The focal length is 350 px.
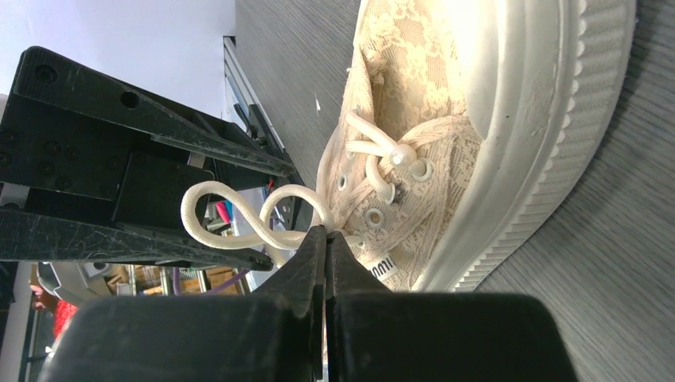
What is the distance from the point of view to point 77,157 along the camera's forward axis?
0.165 metres

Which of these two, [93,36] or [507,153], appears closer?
[507,153]

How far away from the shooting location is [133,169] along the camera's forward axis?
0.595ft

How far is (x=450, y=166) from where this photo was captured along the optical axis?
0.371 ft

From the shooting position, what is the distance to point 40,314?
3468mm

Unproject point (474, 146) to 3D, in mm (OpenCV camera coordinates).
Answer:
(44, -15, 106)

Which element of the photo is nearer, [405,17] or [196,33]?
[405,17]

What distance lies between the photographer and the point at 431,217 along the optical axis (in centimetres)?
12.6

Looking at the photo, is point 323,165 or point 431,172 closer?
point 431,172

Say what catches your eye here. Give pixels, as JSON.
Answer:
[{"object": "lace", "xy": [255, 239]}]

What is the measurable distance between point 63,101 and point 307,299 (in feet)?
0.489

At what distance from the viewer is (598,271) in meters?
0.120

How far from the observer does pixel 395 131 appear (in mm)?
154

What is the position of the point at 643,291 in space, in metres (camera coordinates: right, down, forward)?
(0.099, 0.031, 0.109)

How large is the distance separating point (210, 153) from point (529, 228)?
0.138 metres

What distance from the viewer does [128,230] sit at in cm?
15.7

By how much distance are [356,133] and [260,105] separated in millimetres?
370
